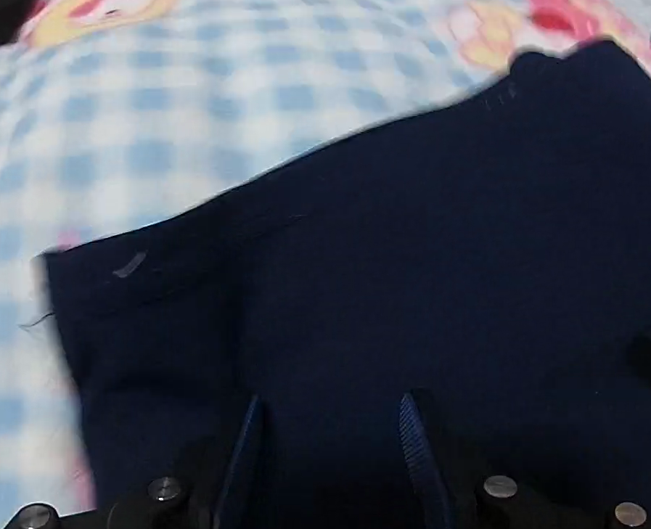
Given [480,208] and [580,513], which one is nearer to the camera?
[580,513]

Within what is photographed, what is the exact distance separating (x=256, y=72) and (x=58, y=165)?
0.08 metres

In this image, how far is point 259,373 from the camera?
0.11 metres

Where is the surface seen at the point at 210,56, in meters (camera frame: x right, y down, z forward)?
(-0.048, -0.089, 0.172)

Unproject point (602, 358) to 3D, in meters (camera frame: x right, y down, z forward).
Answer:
(0.080, 0.026, 0.110)

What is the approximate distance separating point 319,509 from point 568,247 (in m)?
0.10

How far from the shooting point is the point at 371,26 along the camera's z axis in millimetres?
198

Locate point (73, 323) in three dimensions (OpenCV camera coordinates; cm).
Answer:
(-6.9, 1.5, 10.8)

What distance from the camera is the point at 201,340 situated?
0.11 metres

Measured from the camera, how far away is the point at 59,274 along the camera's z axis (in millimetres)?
114

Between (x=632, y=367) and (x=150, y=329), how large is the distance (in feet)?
0.45

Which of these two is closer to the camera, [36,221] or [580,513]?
[580,513]

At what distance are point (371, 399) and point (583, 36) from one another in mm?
275

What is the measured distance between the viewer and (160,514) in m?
0.07

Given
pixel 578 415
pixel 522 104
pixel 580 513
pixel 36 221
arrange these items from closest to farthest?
pixel 580 513 → pixel 578 415 → pixel 36 221 → pixel 522 104

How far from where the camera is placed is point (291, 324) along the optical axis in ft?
0.38

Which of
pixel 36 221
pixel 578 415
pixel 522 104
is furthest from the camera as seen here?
pixel 522 104

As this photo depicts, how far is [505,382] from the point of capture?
0.353ft

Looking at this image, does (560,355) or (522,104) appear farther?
(522,104)

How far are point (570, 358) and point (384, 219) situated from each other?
0.07 metres

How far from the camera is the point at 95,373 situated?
103mm

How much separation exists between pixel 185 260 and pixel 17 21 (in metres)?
0.25

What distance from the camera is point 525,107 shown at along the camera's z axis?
6.12 inches
